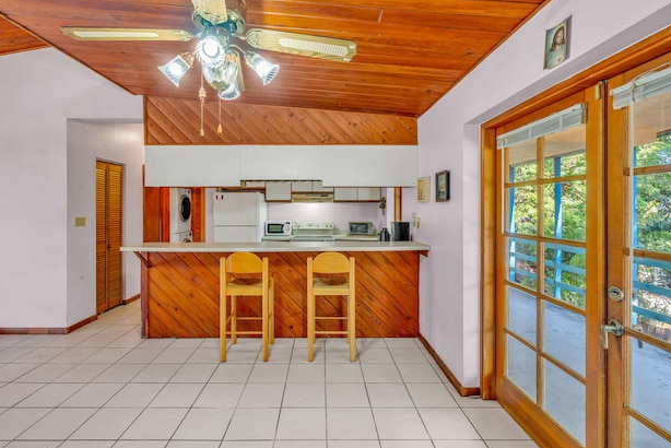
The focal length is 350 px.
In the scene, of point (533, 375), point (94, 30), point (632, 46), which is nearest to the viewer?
point (632, 46)

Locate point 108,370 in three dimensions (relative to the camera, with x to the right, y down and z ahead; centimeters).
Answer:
(-194, 126, 294)

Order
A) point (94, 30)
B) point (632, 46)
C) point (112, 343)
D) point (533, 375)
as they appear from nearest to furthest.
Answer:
point (632, 46) < point (94, 30) < point (533, 375) < point (112, 343)

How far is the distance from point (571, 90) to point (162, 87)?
353cm

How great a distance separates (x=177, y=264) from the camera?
146 inches

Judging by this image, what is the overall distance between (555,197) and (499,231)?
57 centimetres

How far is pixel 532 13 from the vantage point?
1.75 m

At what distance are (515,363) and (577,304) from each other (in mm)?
771

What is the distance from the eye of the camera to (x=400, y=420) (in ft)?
7.45

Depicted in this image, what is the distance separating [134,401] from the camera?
2465 millimetres

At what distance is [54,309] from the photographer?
12.6 ft

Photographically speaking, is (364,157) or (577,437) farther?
(364,157)

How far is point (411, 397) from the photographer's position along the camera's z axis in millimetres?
2554

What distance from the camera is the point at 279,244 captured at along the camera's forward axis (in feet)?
12.1

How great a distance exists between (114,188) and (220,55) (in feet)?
13.0

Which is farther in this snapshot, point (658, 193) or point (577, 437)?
point (577, 437)

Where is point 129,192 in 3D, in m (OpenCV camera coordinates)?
(-3.11, -0.47, 5.22)

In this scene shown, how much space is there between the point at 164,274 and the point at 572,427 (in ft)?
11.9

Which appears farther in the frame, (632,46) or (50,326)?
(50,326)

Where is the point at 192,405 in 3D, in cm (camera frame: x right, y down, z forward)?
(-100, 127, 242)

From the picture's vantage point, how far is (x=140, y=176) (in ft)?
17.9

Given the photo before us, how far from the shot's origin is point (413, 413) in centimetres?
235

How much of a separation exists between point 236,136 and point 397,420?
3193mm
